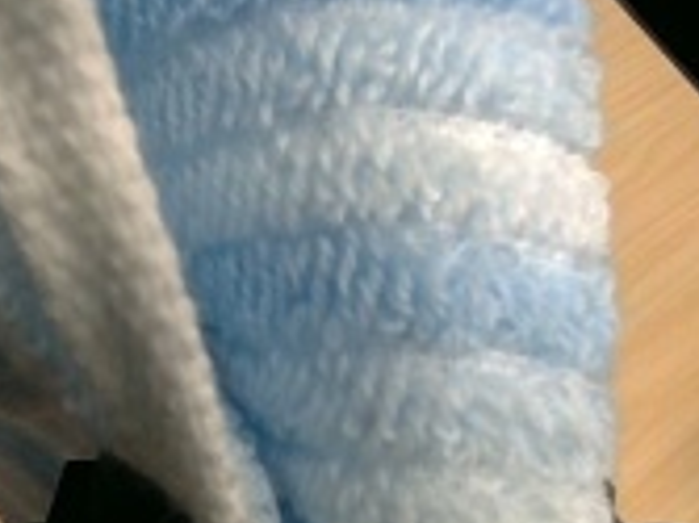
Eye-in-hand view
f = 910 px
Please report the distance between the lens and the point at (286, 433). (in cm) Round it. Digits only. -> 7
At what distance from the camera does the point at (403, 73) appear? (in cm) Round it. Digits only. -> 7
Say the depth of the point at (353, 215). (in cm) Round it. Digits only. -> 6
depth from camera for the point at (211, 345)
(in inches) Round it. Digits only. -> 3
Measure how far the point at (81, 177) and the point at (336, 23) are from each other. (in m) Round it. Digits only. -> 0.02
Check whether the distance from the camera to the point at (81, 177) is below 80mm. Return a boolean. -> True
